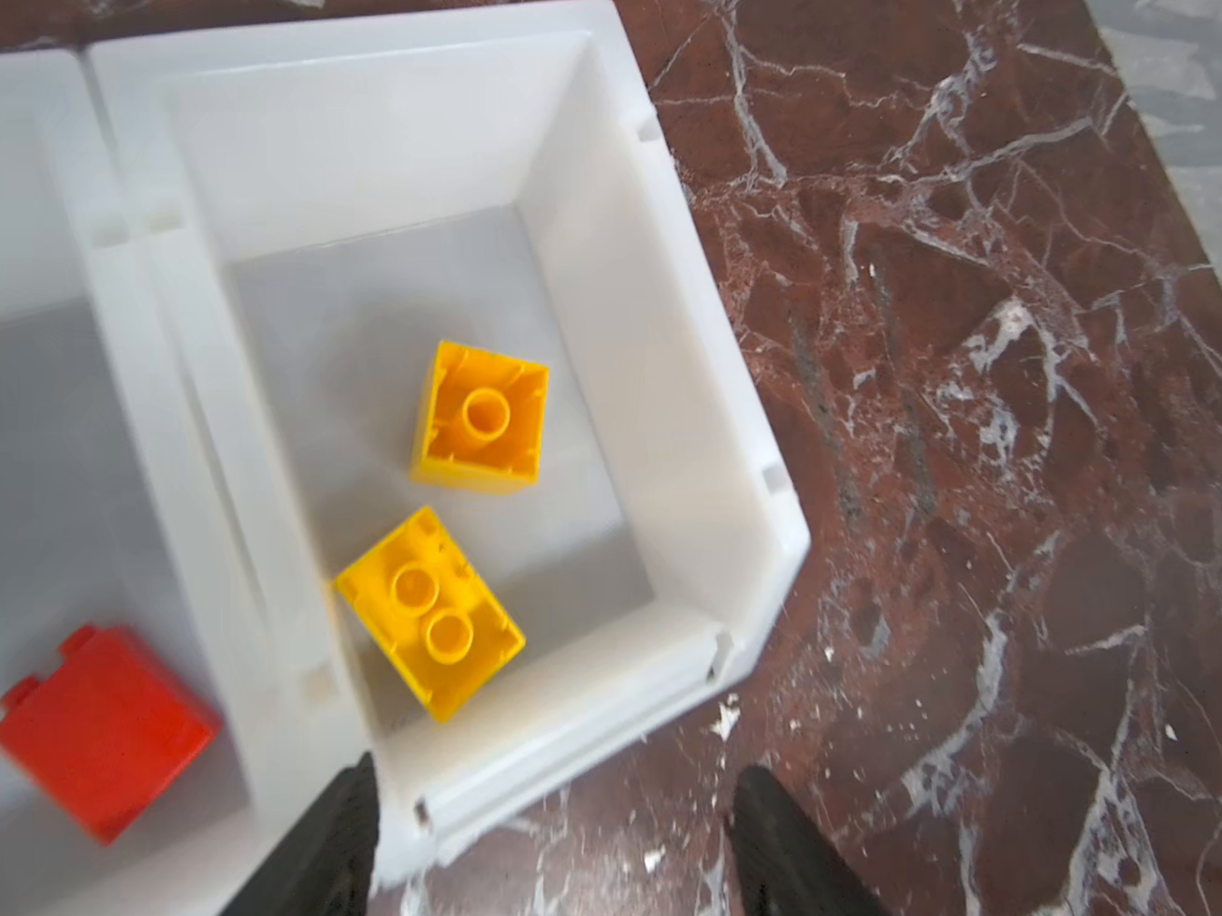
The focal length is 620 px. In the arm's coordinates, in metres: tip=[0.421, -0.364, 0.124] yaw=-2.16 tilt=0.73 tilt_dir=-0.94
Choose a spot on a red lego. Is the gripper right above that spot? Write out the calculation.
Red lego: pixel (106, 729)
Where the gripper would land: (461, 712)
Error right in the picture ≈ -0.087 m
Error up in the picture ≈ 0.000 m
Picture right, in the arm's axes = (cos(yaw), sin(yaw)) = (cos(-2.16), sin(-2.16)) = (-0.556, -0.831)
Picture up, in the arm's axes = (-sin(yaw), cos(yaw)) = (0.831, -0.556)
Move = error right * picture right + error up * picture up = -0.087 * (-0.556, -0.831) + 0.000 * (0.831, -0.556) = (0.048, 0.072) m
Target = tip + move = (0.421, -0.364) + (0.048, 0.072) = (0.469, -0.292) m
Distance to move = sqrt(0.048^2 + 0.072^2) = 0.087 m
Lined up (within 0.02 m)? 0.087 >= 0.02, so no
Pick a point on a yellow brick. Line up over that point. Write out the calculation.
Yellow brick: pixel (421, 599)
Where the gripper would land: (461, 712)
Error right in the picture ≈ -0.012 m
Error up in the picture ≈ 0.029 m
Picture right, in the arm's axes = (cos(yaw), sin(yaw)) = (cos(-2.16), sin(-2.16)) = (-0.556, -0.831)
Picture up, in the arm's axes = (-sin(yaw), cos(yaw)) = (0.831, -0.556)
Move = error right * picture right + error up * picture up = -0.012 * (-0.556, -0.831) + 0.029 * (0.831, -0.556) = (0.031, -0.006) m
Target = tip + move = (0.421, -0.364) + (0.031, -0.006) = (0.452, -0.370) m
Distance to move = sqrt(0.031^2 + (-0.006)^2) = 0.032 m
Lined up before the move (within 0.02 m)? 0.032 >= 0.02, so no
